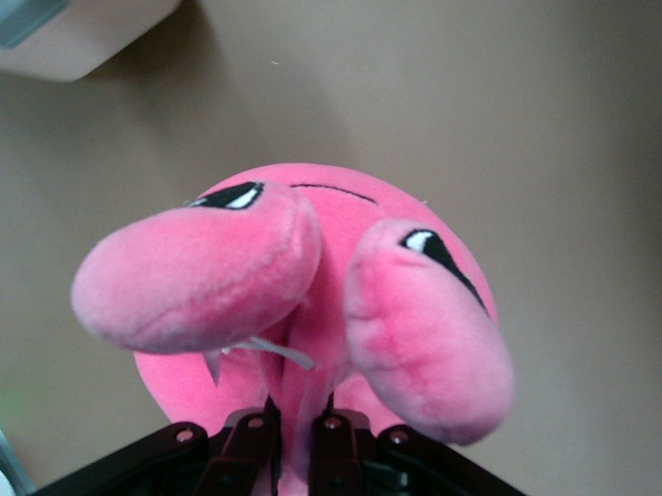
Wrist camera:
Is the point at (x=503, y=265) more remote from the camera than the point at (x=387, y=464)? -> yes
Is the point at (x=379, y=204) more remote from the camera than the point at (x=169, y=334)? -> yes
Is the point at (x=244, y=383) more remote from the camera than the point at (x=244, y=188)? -> yes
I'm checking: the point at (x=300, y=293) further than 30 cm from the camera? -> no
Say how far the point at (x=503, y=265) is from the point at (x=300, y=293). -> 34.5 cm
